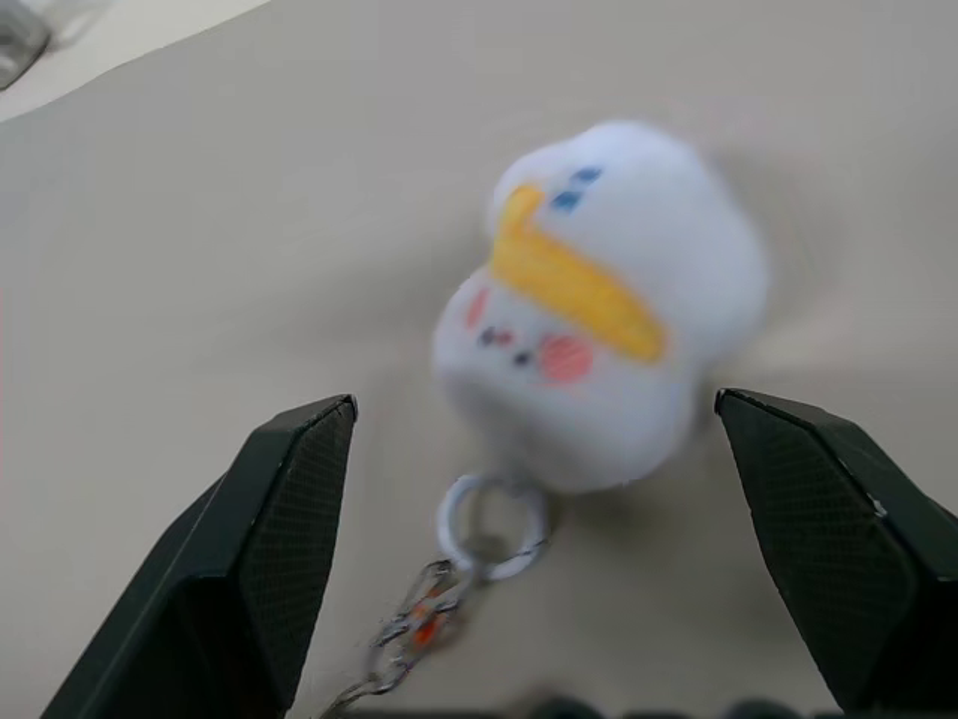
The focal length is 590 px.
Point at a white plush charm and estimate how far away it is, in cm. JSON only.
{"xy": [598, 316], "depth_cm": 10.1}
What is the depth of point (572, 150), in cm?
11.8
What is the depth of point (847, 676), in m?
0.070
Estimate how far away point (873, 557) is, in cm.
6.5
